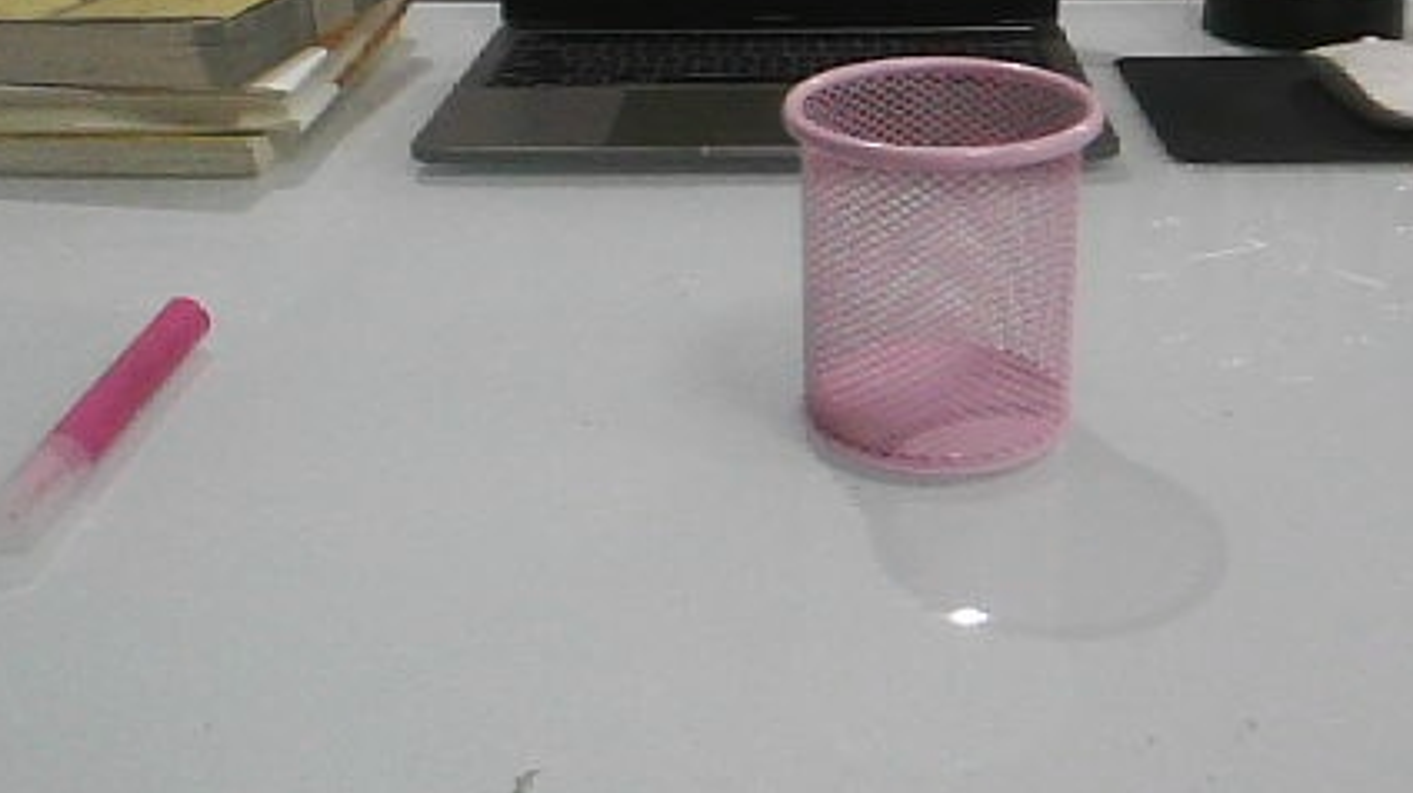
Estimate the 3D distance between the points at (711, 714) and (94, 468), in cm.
21.2
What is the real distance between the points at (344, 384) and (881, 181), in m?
0.203
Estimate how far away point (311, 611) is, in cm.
41.0
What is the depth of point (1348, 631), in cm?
39.9
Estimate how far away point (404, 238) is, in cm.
63.9
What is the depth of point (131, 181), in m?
0.695
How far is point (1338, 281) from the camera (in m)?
0.591
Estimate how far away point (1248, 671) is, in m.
0.386
